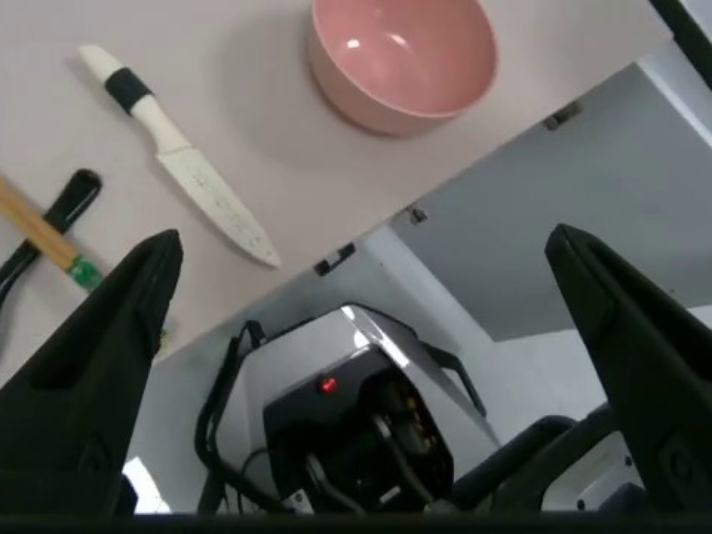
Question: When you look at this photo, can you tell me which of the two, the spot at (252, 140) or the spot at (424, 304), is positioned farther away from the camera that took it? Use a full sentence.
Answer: Of the pair the spot at (252, 140) and the spot at (424, 304), the one farther out is the spot at (424, 304).

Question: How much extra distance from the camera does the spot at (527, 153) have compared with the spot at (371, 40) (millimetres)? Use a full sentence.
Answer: Compared with the spot at (371, 40), the spot at (527, 153) is farther from the lens by 358 mm.

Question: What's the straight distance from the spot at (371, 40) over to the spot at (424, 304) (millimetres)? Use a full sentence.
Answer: Measured in 3D, the distance from the spot at (371, 40) to the spot at (424, 304) is 903 mm.

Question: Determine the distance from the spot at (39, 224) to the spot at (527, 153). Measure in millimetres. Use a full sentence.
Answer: Between the spot at (39, 224) and the spot at (527, 153), the distance is 691 mm.

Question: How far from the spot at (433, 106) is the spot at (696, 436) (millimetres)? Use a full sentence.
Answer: The spot at (696, 436) and the spot at (433, 106) sit about 354 mm from each other.

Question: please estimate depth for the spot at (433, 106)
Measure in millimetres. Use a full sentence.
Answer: Measured from the camera, the spot at (433, 106) is 400 mm away.

